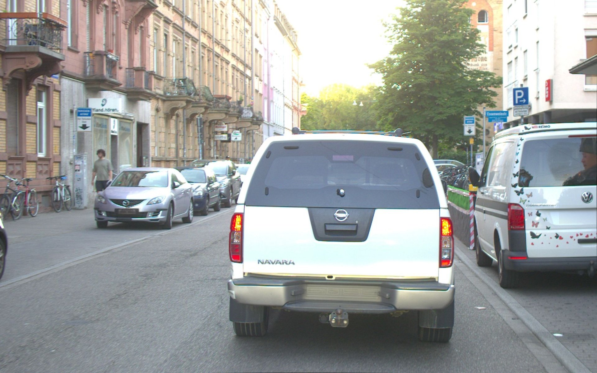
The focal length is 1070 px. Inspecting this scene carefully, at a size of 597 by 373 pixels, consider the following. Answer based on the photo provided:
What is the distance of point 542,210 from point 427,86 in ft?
159

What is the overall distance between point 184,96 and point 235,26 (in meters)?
23.4

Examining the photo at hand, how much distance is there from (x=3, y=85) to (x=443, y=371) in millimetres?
21171

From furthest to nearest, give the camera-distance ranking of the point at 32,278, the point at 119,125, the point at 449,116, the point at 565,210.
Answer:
the point at 449,116 → the point at 119,125 → the point at 32,278 → the point at 565,210

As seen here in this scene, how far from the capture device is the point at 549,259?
12.2m

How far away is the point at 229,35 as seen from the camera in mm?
68099

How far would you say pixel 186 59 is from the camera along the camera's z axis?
52704mm

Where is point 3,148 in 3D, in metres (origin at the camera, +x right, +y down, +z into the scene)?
(-7.40, -0.86, 26.94)

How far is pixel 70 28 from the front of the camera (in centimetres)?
2953

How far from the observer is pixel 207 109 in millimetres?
54710

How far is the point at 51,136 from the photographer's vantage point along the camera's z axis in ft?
104

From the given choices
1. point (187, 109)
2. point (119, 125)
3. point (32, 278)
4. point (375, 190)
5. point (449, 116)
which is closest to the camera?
point (375, 190)

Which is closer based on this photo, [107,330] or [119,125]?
[107,330]

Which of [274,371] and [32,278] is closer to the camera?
[274,371]

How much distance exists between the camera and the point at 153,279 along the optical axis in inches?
546

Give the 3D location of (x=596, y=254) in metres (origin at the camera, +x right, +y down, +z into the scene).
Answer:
(3.42, 0.81, 12.16)

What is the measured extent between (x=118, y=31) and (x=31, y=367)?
105 feet

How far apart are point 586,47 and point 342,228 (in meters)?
33.4

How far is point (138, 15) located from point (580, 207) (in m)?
31.4

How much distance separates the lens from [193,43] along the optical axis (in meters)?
54.3

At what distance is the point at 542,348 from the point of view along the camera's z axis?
29.7 feet

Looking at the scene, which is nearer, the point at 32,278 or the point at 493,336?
the point at 493,336

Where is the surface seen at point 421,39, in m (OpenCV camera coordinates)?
(7.34, -8.36, 62.57)
